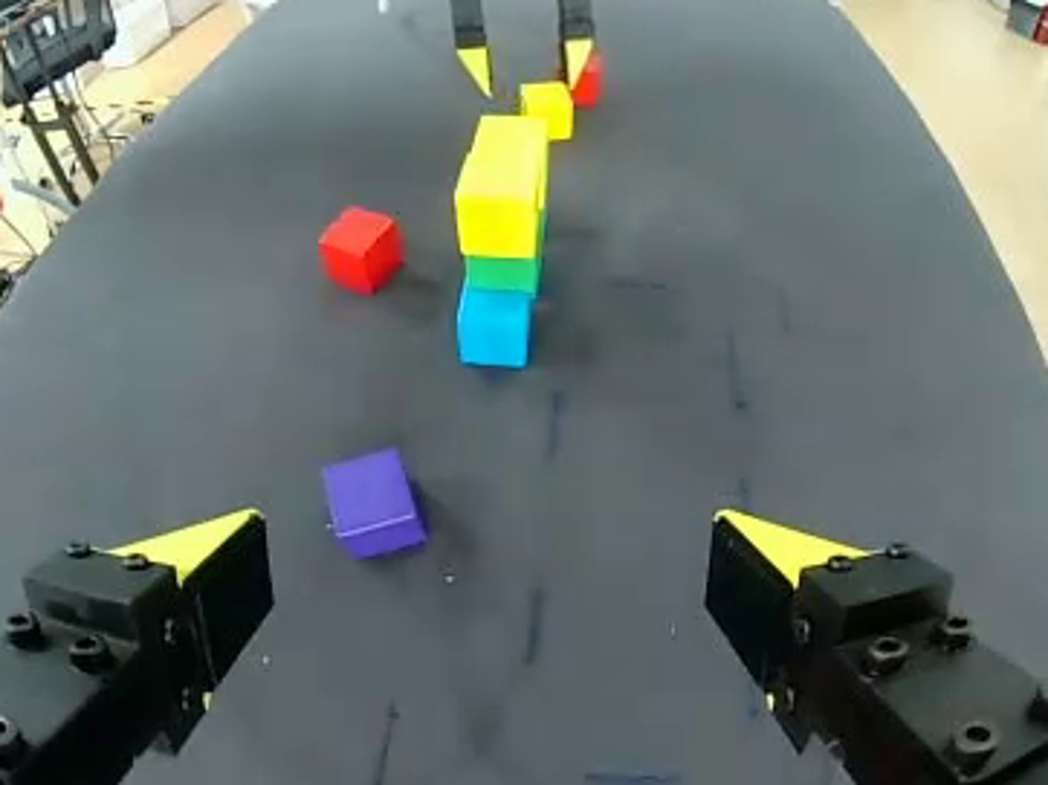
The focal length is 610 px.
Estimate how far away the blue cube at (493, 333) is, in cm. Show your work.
Actual span ≈ 3.3 cm
Opposite edges: (491, 363), (496, 291)
Span in the image = √((496 − 491)² + (363 − 291)²) = 72 px
Depth = focal length × actual span ÷ span in the image = 610 × 3.3 ÷ 72 = 28.0 cm
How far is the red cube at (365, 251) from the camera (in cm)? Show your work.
Actual span ≈ 4.3 cm
Opposite edges: (321, 240), (399, 261)
Span in the image = √((399 − 321)² + (261 − 240)²) = 81 px
Depth = focal length × actual span ÷ span in the image = 610 × 4.3 ÷ 81 = 32.4 cm
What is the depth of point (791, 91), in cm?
44.8
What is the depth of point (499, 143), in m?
0.246
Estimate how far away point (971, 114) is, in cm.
189.0
